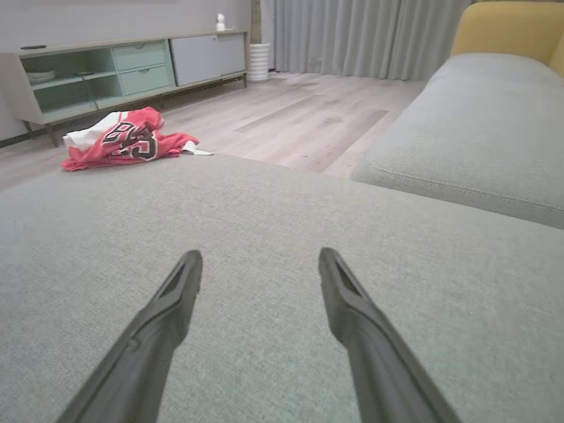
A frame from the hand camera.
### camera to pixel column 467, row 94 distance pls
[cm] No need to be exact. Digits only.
90

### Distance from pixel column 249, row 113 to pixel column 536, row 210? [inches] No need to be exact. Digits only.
78

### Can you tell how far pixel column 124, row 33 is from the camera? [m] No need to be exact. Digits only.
2.13

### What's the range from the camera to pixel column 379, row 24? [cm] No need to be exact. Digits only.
321

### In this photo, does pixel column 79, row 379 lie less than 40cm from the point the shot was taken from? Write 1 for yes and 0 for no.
1

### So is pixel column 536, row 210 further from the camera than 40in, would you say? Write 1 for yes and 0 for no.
0

